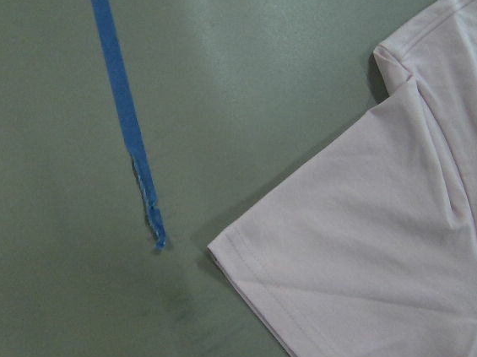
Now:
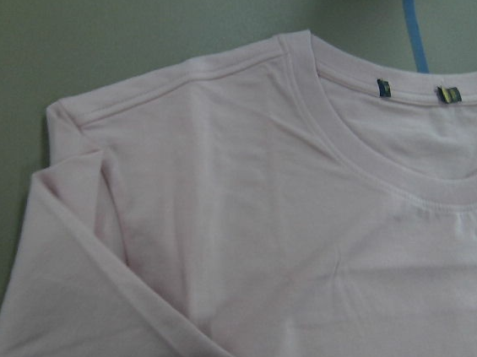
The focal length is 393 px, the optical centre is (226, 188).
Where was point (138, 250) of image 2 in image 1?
[453, 137]
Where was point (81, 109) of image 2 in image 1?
[393, 47]
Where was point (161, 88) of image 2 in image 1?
[434, 21]
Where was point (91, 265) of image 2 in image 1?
[432, 151]
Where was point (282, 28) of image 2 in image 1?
out of view
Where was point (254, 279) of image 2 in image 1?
out of view
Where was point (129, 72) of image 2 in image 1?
[411, 13]
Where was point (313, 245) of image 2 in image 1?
out of view
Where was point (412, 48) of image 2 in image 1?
out of view
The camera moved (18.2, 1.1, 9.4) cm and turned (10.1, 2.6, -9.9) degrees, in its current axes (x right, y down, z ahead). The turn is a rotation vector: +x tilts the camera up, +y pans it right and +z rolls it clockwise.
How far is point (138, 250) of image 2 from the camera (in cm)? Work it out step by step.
In image 1: (453, 137)
Lens distortion: small
With the camera's turn undone = (453, 137) rotated by (-10.1, -2.6, 9.9) degrees = (429, 244)
Disparity in x = 429 − 138 = 291 px
Pixels from centre = 429 − 226 = 203 px
Depth = (focal length × move right − pixels from centre × move ahead) ÷ disparity = (393 × 18.2 − 203 × 9.4) ÷ 291 = (7152.6 − 1908.2) ÷ 291 = 5244.4 ÷ 291 = 18.0 cm
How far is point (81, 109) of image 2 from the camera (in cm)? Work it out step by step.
In image 1: (393, 47)
Lens distortion: small
With the camera's turn undone = (393, 47) rotated by (-10.1, -2.6, 9.9) degrees = (381, 150)
Disparity in x = 381 − 81 = 300 px
Pixels from centre = 381 − 226 = 155 px
Depth = (focal length × move right − pixels from centre × move ahead) ÷ disparity = (393 × 18.2 − 155 × 9.4) ÷ 300 = (7152.6 − 1457) ÷ 300 = 5695.6 ÷ 300 = 19.0 cm
